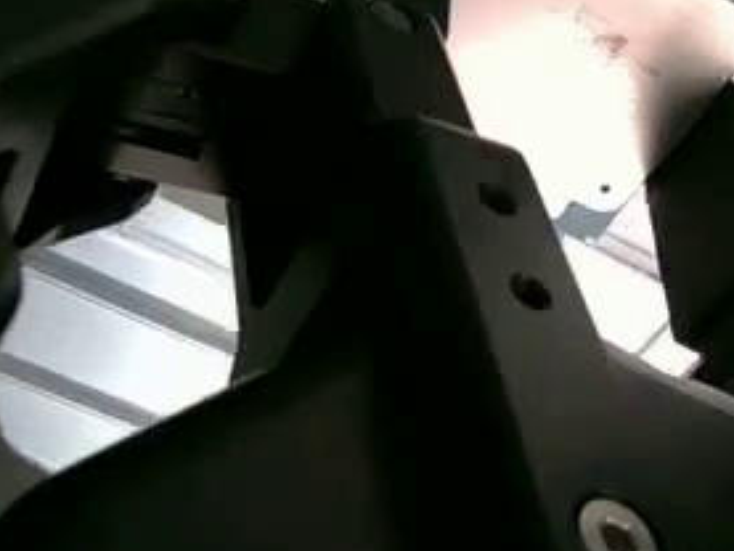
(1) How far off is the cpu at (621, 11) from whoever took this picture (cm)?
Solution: 14.2cm.
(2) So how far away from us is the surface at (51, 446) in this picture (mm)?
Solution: 312mm.
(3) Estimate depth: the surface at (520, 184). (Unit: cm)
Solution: 9.4cm.
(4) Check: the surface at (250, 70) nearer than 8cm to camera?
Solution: No.
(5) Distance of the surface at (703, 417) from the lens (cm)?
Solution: 9.2cm.
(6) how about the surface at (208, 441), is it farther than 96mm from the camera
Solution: No.
